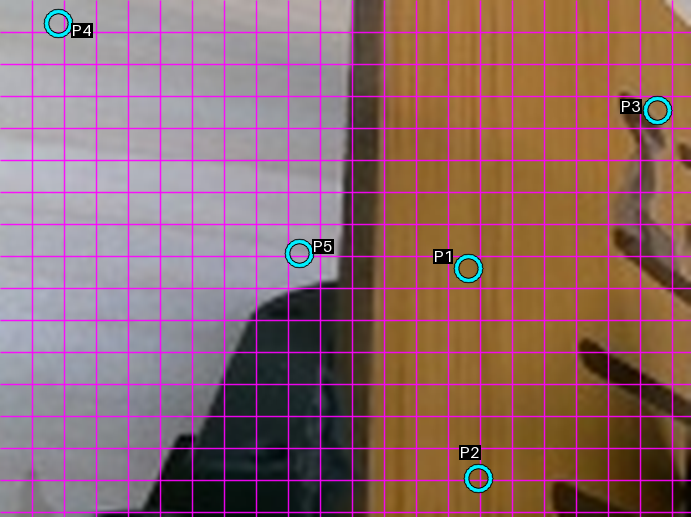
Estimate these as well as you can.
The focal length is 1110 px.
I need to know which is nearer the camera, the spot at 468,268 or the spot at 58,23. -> The closer one is the spot at 468,268.
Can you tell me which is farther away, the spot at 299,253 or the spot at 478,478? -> I think the spot at 299,253.
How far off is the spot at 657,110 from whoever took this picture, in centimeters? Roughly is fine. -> Around 15 cm.
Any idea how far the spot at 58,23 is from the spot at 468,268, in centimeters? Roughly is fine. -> That's roughly 11 cm.
